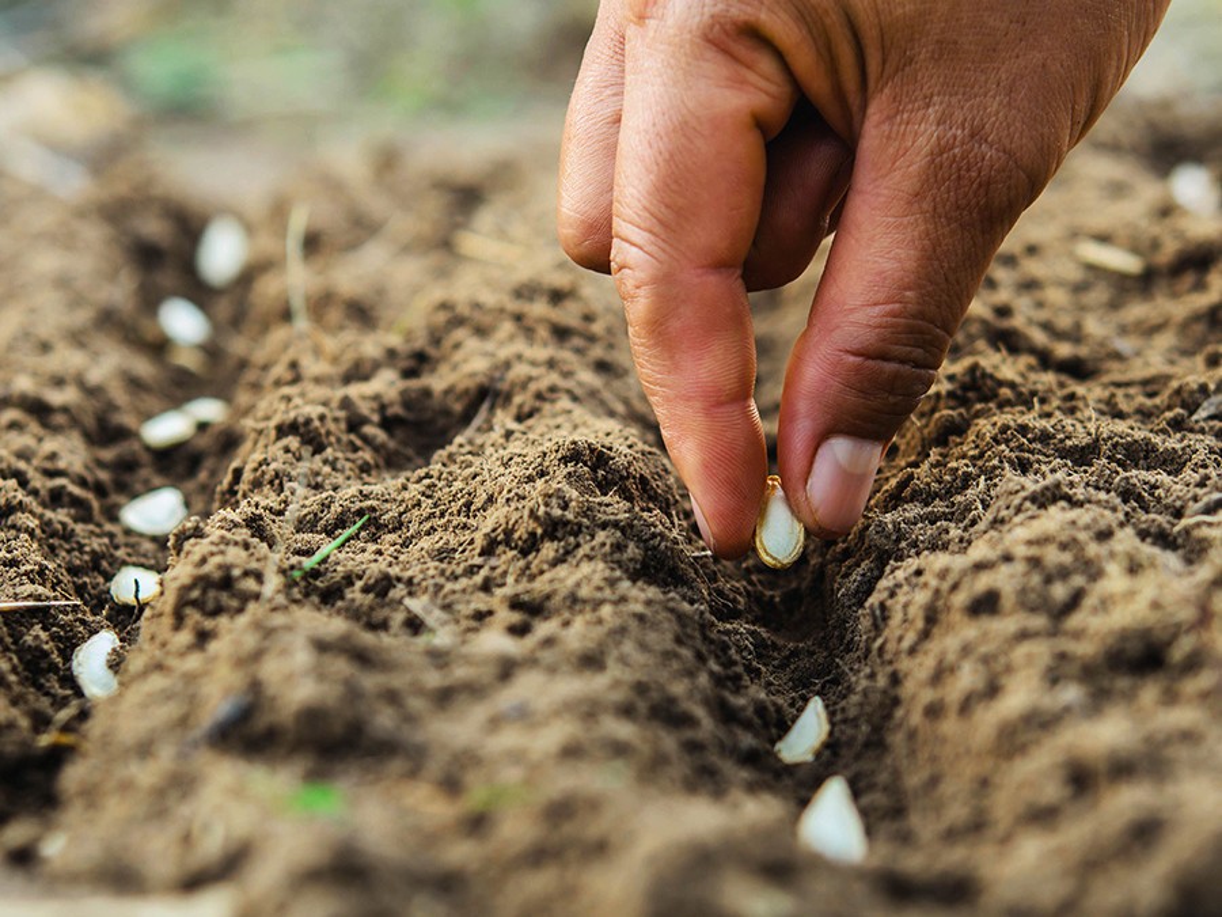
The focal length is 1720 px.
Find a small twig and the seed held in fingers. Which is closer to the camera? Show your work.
Small twig: at (296, 265), depth: about 40.1 cm
Seed held in fingers: at (778, 529), depth: about 28.9 cm
Comparison: 28.9 < 40.1
Closer to the camera: seed held in fingers
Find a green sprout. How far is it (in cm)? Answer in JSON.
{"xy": [329, 549], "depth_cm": 26.7}
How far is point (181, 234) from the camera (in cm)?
44.0
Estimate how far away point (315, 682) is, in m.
0.224
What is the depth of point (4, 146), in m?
0.469
